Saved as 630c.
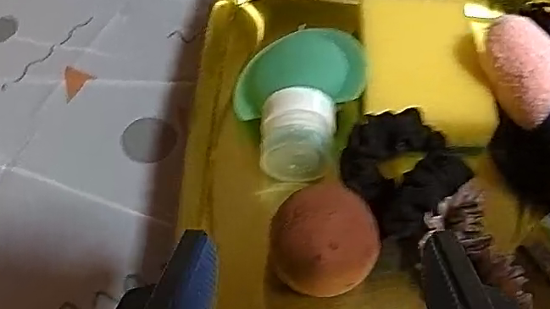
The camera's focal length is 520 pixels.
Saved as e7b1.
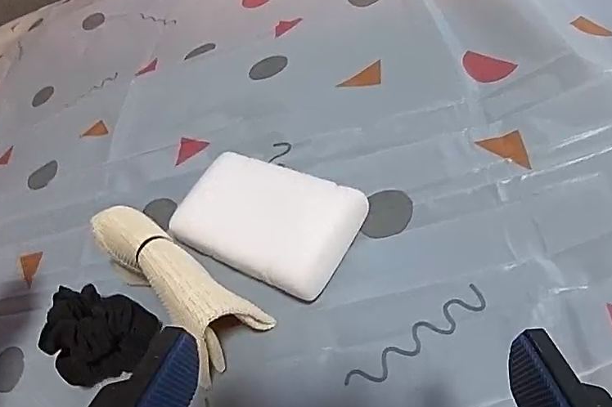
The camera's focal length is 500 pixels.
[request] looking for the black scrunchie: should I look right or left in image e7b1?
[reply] Left
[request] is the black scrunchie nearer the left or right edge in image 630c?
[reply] Right
